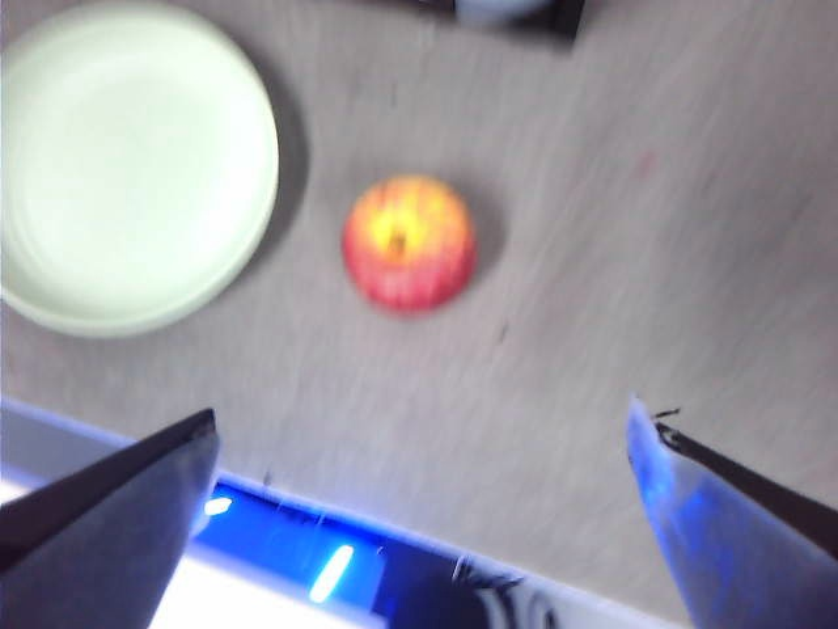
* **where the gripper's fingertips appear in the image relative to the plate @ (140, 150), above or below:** below
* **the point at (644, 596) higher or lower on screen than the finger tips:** lower
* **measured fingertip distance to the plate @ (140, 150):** 12.8 inches
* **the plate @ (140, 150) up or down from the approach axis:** up
